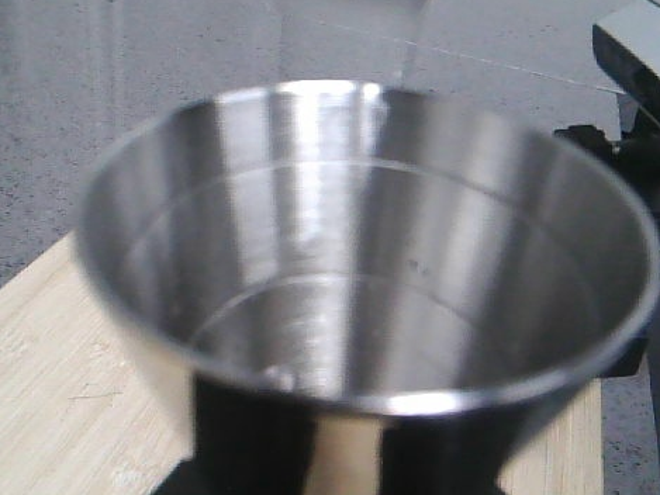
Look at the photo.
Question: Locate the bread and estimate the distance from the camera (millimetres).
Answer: Not in frame.

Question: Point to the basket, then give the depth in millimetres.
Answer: No basket in view.

